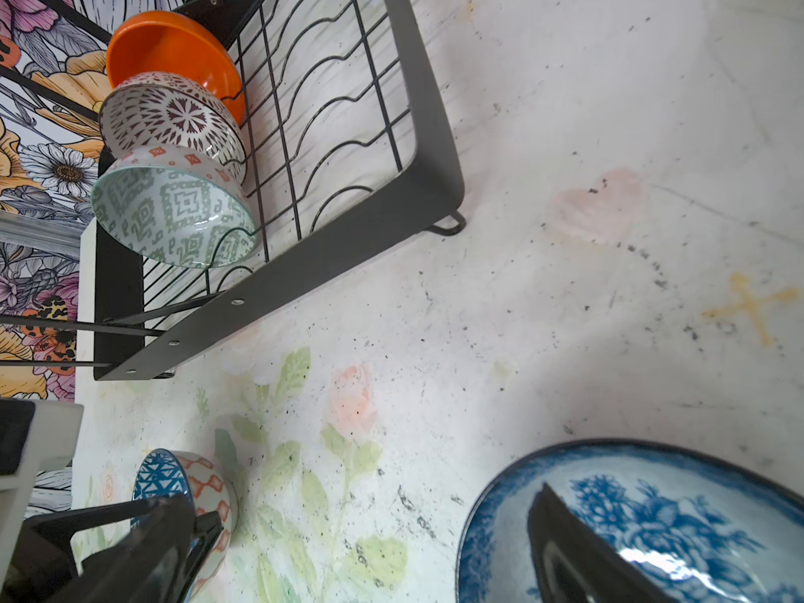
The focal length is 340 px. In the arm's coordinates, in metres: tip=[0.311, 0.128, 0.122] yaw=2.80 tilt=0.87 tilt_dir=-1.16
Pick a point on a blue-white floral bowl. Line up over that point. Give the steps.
Blue-white floral bowl: at (723, 536)
Going straight down, the gripper lands at: (486, 440)
Offset right in the picture ≈ 0.086 m
Offset up in the picture ≈ -0.017 m
Picture right, in the arm's axes = (cos(yaw), sin(yaw)) = (cos(2.80), sin(2.80)) = (-0.942, 0.335)
Picture up, in the arm's axes = (-sin(yaw), cos(yaw)) = (-0.335, -0.942)
Move = offset right · picture right + offset up · picture up = 0.086 · (-0.942, 0.335) + (-0.017) · (-0.335, -0.942) = (-0.075, 0.045) m
Target = tip + move = (0.311, 0.128) + (-0.075, 0.045) = (0.236, 0.173) m
Distance to move = √((-0.075)² + 0.045²) = 0.087 m
Already lined up (within 0.02 m)? 0.087 ≥ 0.02, so no
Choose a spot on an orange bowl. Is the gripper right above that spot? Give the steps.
Orange bowl: at (161, 41)
Going straight down, the gripper lands at: (486, 440)
Offset right in the picture ≈ -0.227 m
Offset up in the picture ≈ 0.293 m
Picture right, in the arm's axes = (cos(yaw), sin(yaw)) = (cos(2.80), sin(2.80)) = (-0.942, 0.335)
Picture up, in the arm's axes = (-sin(yaw), cos(yaw)) = (-0.335, -0.942)
Move = offset right · picture right + offset up · picture up = -0.227 · (-0.942, 0.335) + 0.293 · (-0.335, -0.942) = (0.116, -0.352) m
Target = tip + move = (0.311, 0.128) + (0.116, -0.352) = (0.427, -0.224) m
Distance to move = √(0.116² + (-0.352)²) = 0.371 m
Lined up (within 0.02 m)? 0.371 ≥ 0.02, so no
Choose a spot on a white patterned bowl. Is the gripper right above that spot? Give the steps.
White patterned bowl: at (168, 199)
Going straight down, the gripper lands at: (486, 440)
Offset right in the picture ≈ -0.252 m
Offset up in the picture ≈ 0.176 m
Picture right, in the arm's axes = (cos(yaw), sin(yaw)) = (cos(2.80), sin(2.80)) = (-0.942, 0.335)
Picture up, in the arm's axes = (-sin(yaw), cos(yaw)) = (-0.335, -0.942)
Move = offset right · picture right + offset up · picture up = -0.252 · (-0.942, 0.335) + 0.176 · (-0.335, -0.942) = (0.178, -0.250) m
Target = tip + move = (0.311, 0.128) + (0.178, -0.250) = (0.489, -0.122) m
Distance to move = √(0.178² + (-0.250)²) = 0.307 m
Lined up (within 0.02 m)? 0.307 ≥ 0.02, so no
